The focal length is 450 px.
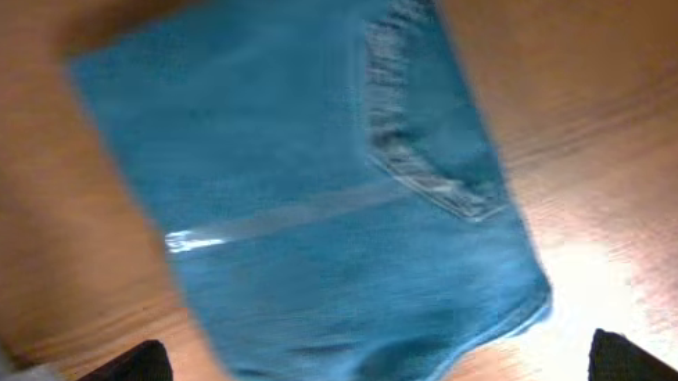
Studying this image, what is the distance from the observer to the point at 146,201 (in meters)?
0.289

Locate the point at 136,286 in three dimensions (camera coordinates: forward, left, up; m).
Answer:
(0.314, 0.139, -0.066)

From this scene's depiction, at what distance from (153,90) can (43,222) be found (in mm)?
122

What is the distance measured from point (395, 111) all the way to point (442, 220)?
0.074 meters

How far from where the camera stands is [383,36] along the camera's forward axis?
254 millimetres

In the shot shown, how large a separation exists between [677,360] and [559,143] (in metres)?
0.191

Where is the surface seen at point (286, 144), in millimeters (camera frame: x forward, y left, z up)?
(269, 31, 27)

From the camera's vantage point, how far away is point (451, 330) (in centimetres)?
30.3

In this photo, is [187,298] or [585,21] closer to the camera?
[585,21]

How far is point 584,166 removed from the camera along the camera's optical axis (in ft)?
0.924

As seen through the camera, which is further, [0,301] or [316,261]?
[0,301]

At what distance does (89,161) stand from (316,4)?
175mm

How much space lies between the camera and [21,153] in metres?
0.295

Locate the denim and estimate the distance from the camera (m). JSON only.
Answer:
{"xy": [323, 202], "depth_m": 0.278}

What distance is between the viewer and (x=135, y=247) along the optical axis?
1.007ft

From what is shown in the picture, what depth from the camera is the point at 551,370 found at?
317mm

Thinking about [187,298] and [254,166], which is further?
[187,298]

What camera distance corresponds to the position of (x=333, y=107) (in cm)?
26.2
